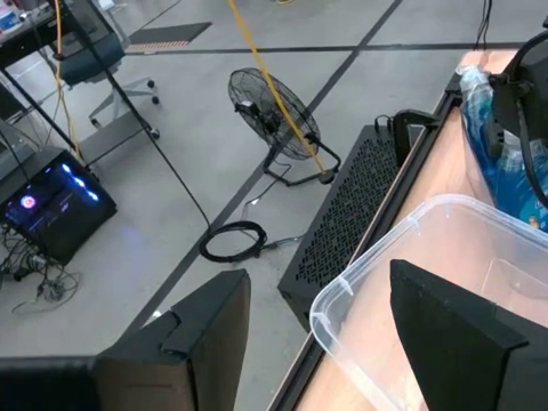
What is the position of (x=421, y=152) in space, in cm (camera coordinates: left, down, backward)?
(-23.5, -8.4, -58.1)

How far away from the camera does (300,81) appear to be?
105.26 inches

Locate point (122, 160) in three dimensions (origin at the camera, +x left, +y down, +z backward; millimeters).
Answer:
(1119, -334, -2757)

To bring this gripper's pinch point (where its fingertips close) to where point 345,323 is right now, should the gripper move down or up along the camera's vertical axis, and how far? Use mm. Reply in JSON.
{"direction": "down", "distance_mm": 85}

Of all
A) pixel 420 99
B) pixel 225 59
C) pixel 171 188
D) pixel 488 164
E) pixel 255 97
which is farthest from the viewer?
pixel 225 59

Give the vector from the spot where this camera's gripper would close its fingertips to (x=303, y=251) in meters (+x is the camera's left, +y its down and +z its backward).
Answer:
(-0.058, 0.091, -0.781)

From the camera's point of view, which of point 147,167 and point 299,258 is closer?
point 299,258

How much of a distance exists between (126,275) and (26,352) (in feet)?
1.869

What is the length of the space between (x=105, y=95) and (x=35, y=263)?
1998mm

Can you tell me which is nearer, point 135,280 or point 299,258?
point 299,258

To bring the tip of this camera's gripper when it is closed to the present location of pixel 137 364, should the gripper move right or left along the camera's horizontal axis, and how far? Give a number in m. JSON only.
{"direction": "left", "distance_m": 0.029}

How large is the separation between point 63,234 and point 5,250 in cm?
65.2

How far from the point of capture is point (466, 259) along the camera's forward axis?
1.211 ft

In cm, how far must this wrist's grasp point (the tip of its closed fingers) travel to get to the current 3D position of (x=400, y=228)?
24.4

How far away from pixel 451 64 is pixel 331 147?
2.993ft

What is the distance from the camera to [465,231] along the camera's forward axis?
34.0 cm

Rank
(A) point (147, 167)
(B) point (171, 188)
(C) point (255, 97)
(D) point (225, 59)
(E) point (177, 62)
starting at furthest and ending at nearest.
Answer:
(E) point (177, 62), (D) point (225, 59), (A) point (147, 167), (B) point (171, 188), (C) point (255, 97)

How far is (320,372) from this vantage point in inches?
16.36

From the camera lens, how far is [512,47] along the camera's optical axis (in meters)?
2.080

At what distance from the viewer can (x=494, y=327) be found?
0.209ft

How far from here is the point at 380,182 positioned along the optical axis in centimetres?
95.2

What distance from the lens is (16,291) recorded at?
7.017 ft

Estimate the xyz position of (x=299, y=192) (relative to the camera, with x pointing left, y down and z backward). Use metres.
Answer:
(-0.131, -0.066, -1.868)

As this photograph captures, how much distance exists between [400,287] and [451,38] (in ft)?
9.058

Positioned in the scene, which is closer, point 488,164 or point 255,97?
point 488,164

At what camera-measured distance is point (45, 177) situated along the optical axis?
2003mm

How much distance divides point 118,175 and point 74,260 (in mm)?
729
